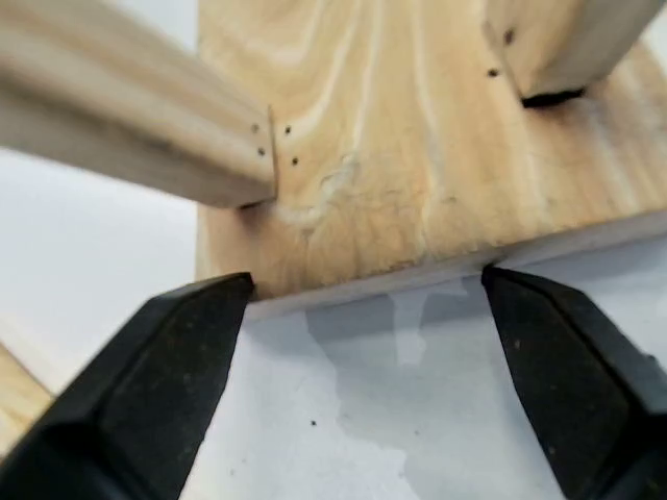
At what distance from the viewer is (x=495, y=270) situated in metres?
0.081

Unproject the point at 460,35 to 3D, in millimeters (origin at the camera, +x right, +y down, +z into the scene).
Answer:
(34, -66, 90)

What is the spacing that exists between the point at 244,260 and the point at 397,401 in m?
0.070

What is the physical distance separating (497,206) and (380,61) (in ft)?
0.195

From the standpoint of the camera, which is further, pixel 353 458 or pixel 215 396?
pixel 353 458

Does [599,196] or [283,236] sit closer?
[599,196]

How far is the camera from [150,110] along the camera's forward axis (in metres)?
0.065

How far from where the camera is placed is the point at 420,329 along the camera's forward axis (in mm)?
113

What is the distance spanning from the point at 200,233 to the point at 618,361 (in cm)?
11.2

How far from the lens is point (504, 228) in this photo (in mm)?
76

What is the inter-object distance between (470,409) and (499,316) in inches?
1.69

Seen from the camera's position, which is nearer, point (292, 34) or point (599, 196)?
point (599, 196)

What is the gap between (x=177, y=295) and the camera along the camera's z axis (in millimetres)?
67

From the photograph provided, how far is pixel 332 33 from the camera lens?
0.108 m

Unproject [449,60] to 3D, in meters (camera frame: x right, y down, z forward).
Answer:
(0.031, -0.058, 0.090)

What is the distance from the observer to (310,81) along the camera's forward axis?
0.354ft

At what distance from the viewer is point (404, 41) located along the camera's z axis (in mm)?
97

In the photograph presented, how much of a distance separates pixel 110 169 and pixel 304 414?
0.098 m

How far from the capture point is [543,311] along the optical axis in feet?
0.227

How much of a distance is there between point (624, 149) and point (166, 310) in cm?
10.7

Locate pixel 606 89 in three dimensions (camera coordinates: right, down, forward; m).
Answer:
(0.064, -0.043, 0.076)
